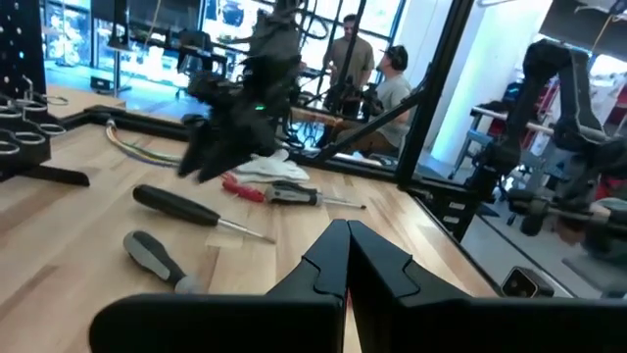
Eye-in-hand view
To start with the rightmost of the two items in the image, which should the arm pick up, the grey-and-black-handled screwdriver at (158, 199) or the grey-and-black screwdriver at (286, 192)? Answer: the grey-and-black screwdriver
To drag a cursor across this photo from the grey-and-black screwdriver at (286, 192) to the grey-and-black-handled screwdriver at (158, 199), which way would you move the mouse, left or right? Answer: left
